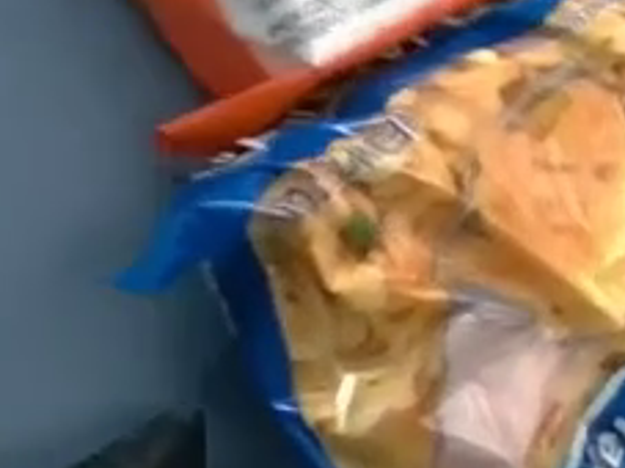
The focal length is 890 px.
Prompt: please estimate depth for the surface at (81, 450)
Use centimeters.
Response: ~10.7 cm

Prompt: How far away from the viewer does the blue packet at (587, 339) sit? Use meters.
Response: ~0.108 m

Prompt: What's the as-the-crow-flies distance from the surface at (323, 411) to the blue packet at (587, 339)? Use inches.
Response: ~1.3 in

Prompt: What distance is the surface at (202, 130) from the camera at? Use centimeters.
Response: ~11.4 cm

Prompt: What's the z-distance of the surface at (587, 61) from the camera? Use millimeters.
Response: ~114 mm

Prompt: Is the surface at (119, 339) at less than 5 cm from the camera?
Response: No

